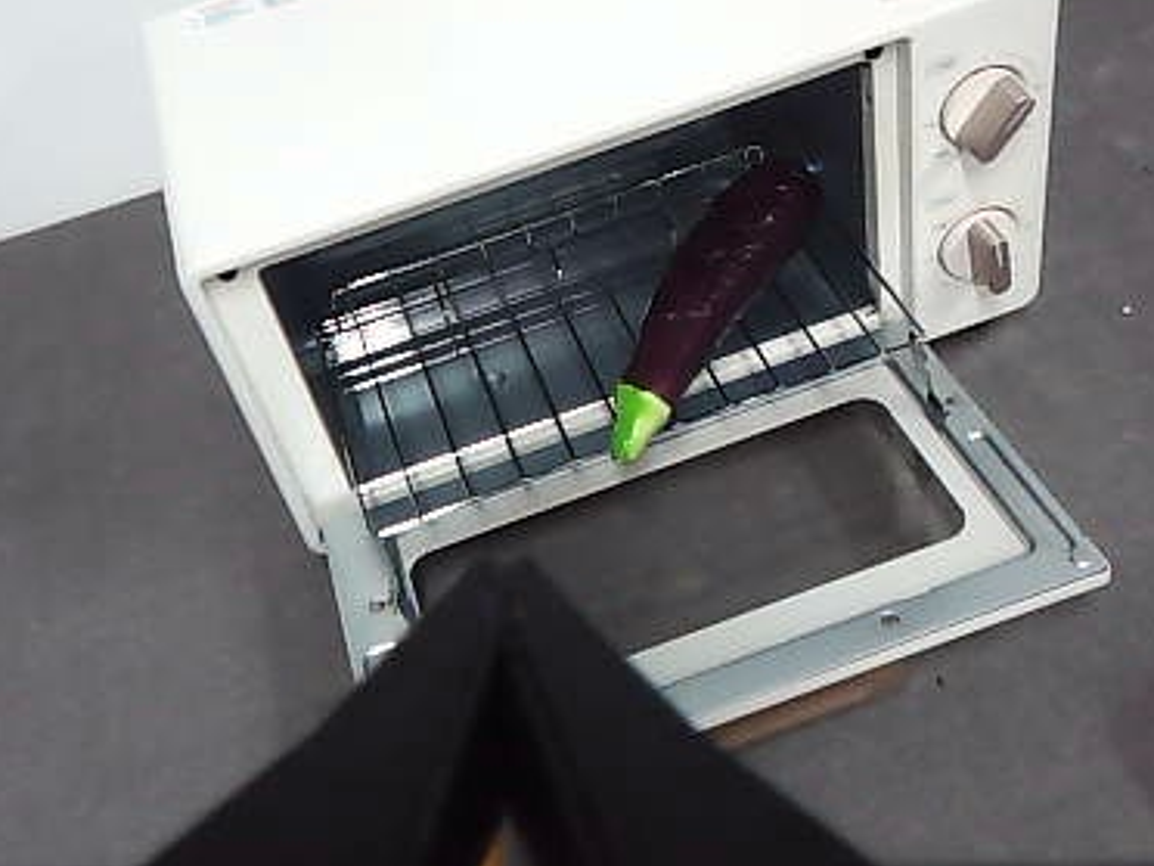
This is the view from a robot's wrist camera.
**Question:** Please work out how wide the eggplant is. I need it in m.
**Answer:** Looks like 0.036 m.

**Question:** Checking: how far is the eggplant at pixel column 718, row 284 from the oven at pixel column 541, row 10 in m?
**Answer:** About 0.140 m.

